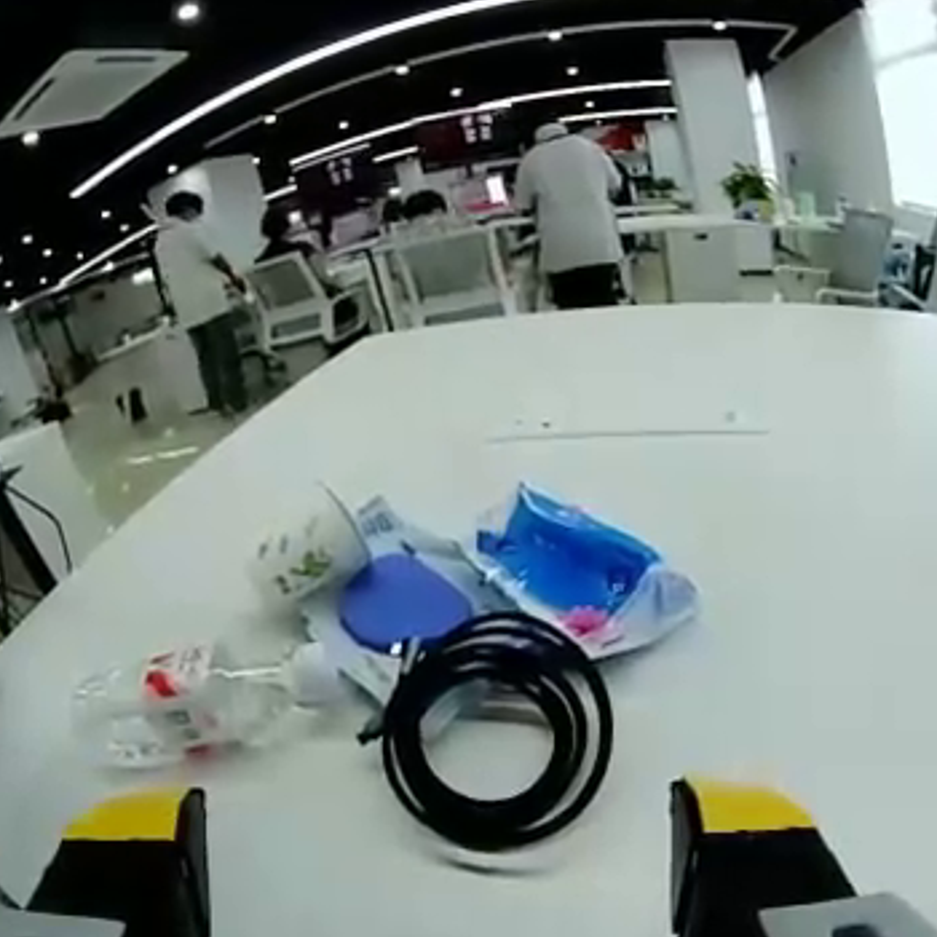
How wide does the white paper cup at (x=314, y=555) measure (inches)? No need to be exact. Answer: About 2 in, judging by the image.
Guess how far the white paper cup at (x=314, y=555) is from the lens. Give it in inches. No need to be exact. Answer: About 15 in from the camera.
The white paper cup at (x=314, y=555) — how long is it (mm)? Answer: 77 mm or so.
